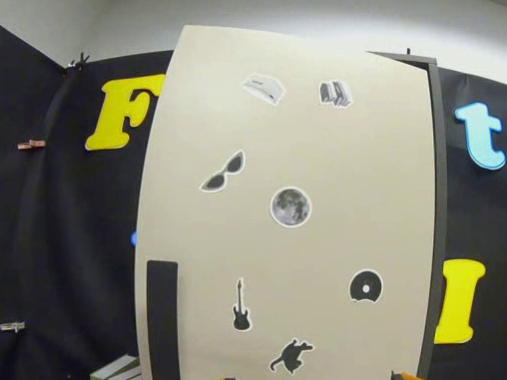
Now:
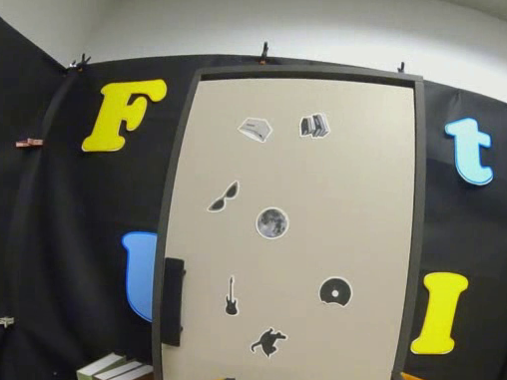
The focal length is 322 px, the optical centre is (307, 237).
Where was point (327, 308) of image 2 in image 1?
[358, 305]
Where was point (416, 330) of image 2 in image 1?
[437, 319]
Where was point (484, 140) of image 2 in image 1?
[495, 124]
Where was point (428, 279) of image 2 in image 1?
[447, 266]
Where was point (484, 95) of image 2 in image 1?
[492, 79]
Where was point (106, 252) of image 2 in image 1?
[114, 251]
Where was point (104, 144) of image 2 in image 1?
[108, 141]
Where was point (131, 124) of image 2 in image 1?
[134, 120]
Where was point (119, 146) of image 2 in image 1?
[123, 142]
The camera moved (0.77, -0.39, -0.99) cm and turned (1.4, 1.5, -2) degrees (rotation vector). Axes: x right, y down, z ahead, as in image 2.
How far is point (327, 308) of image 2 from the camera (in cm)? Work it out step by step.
Match in image 1: (358, 305)
Lens distortion: too large to triangulate
Estimated depth ≈ 19.2 cm
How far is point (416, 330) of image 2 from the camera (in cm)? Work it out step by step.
Match in image 1: (437, 319)
Lens distortion: too large to triangulate
Estimated depth ≈ 40.3 cm
